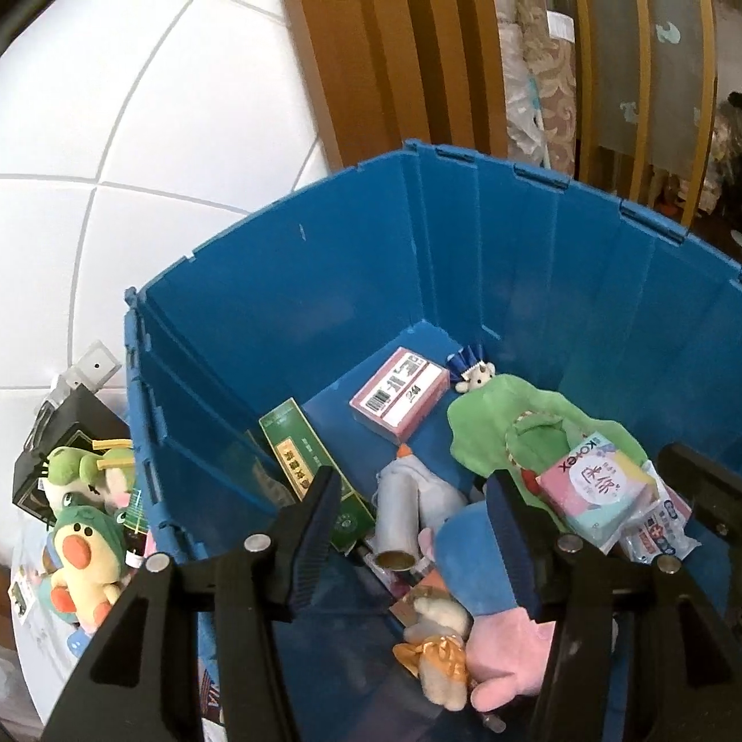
### Would you mind estimating how wide the pink box is? Measure in inches.
3.5

### From the blue crate located at column 309, row 297, how far is the pink plush pig located at column 503, row 645? Measure in inches.
17.1

### Ranking the blue crate and the pink plush pig by distance from the camera, which comes out farther?
blue crate

